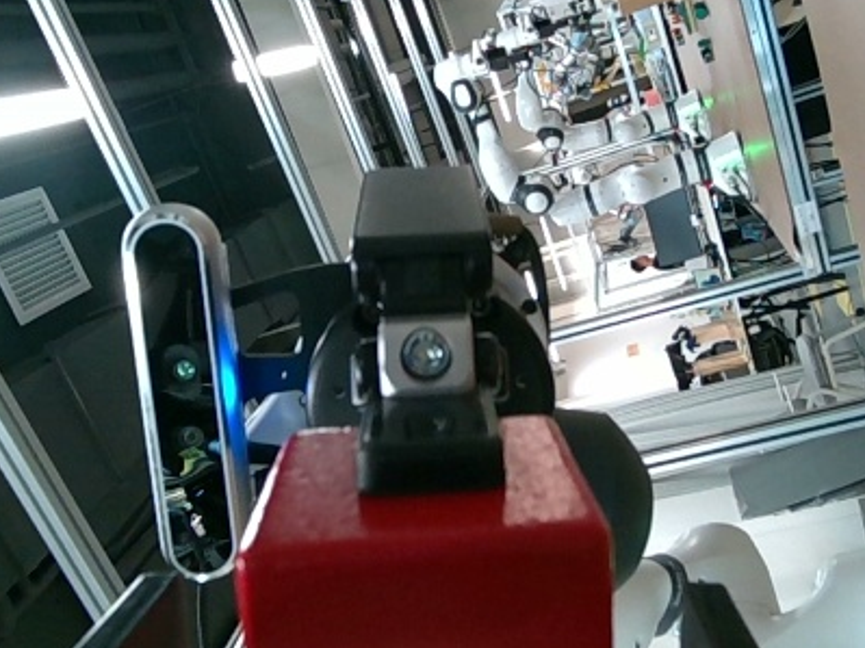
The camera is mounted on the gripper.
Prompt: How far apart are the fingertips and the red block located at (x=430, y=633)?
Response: That's about 58 mm.

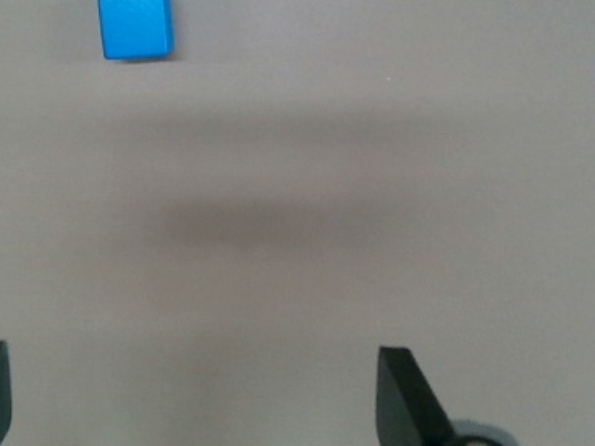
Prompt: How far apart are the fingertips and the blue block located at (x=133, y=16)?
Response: That's about 349 mm.

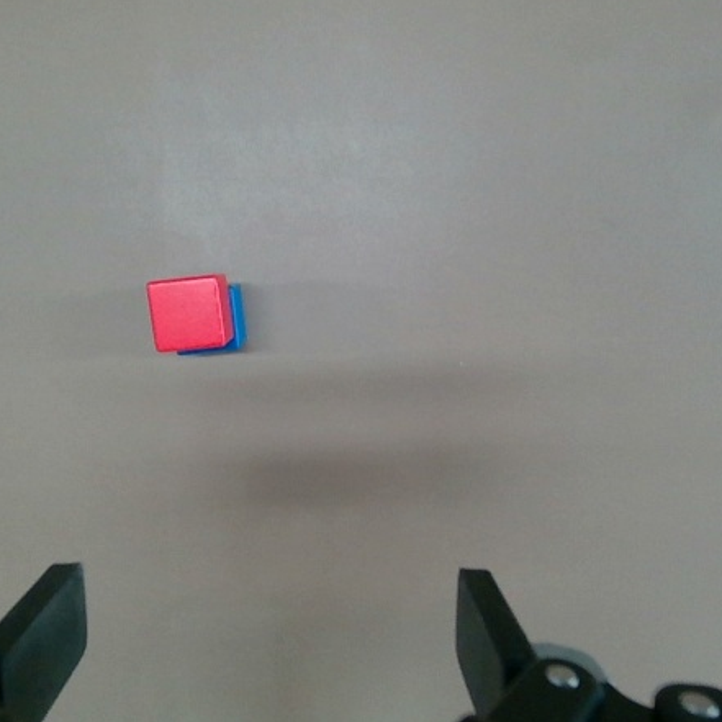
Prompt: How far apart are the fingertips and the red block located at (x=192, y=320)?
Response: That's about 294 mm.

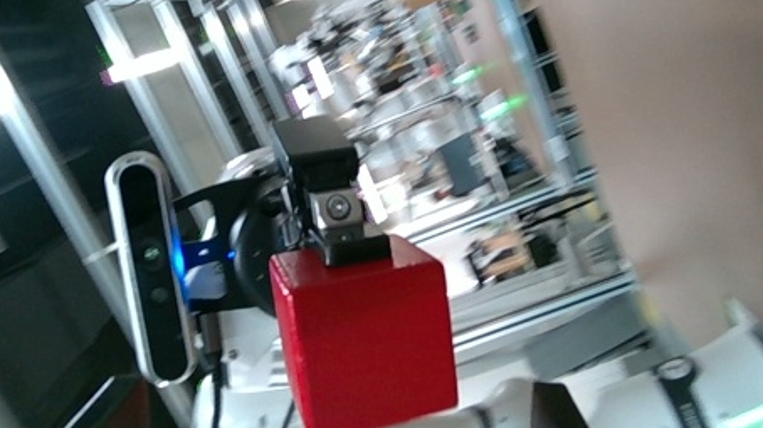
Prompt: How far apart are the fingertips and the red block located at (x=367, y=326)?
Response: That's about 30 mm.

